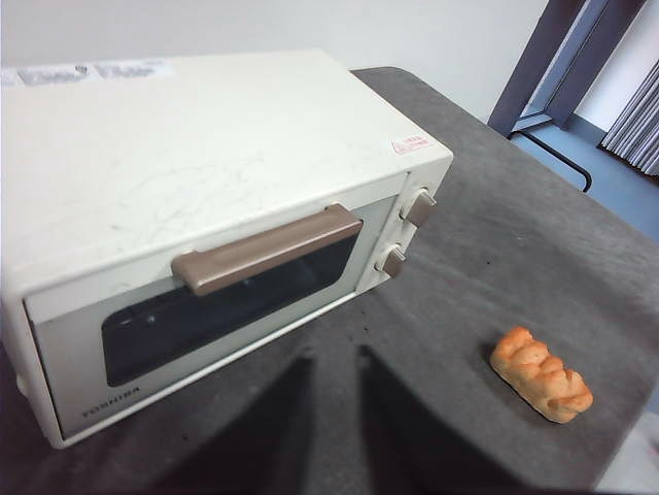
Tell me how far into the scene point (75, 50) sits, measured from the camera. Approx. 65.3 centimetres.
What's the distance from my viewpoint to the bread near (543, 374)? Approx. 48.9 centimetres.
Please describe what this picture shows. A white toaster oven with a brown handle and two knobs stands on a dark grey surface, with a small piece of braided bread, possibly a toy, lying to its right.
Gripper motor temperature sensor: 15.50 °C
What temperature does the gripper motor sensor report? 15.50 °C
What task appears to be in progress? Possibly placing bread in a toaster oven
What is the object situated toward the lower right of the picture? A small braided bread loaf, possibly a toy
